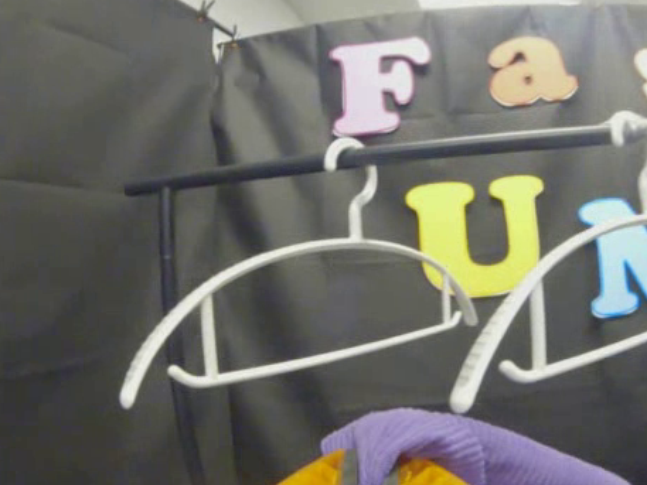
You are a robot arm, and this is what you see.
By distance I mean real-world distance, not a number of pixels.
[INFO] spatial distance the point at (266,150) to the point at (581,19): 103 cm
[INFO] spatial distance the point at (23,174) to the point at (513,110): 115 cm
[INFO] spatial distance the point at (370,105) to the point at (375,57): 18 cm
[INFO] the point at (513,110) distance to camera: 105 cm
